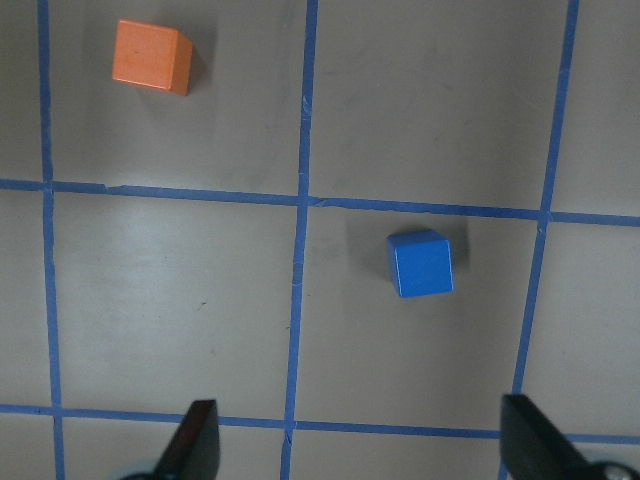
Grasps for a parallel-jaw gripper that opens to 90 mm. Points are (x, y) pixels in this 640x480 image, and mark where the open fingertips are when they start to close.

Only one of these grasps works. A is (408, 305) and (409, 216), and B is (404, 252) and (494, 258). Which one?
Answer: A

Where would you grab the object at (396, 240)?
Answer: [[379, 266], [454, 255]]

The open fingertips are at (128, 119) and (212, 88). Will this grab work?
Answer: No

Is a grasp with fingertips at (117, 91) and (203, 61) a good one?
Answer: Yes

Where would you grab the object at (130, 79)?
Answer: [[140, 97], [149, 22]]

